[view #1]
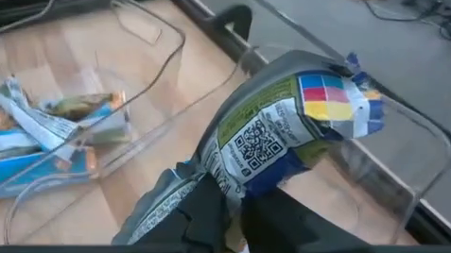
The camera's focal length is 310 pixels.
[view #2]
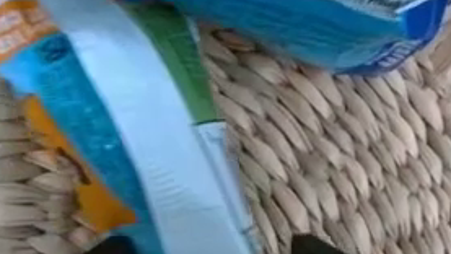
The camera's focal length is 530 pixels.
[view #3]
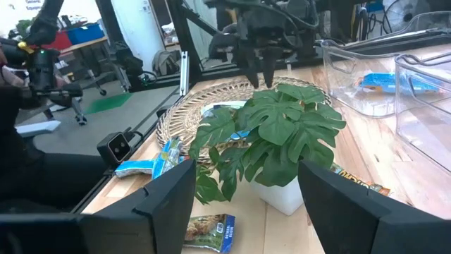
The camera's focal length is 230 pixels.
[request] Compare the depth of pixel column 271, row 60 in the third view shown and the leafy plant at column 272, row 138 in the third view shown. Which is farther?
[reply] pixel column 271, row 60 in the third view shown
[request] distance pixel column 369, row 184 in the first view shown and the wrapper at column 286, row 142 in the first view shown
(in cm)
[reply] 27.7
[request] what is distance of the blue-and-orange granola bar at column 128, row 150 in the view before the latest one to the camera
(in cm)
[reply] 9.1
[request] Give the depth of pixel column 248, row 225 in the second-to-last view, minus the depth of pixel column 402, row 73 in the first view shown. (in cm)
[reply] -183.2
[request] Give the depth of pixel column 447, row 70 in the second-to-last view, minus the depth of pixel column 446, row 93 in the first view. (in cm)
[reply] -170.6
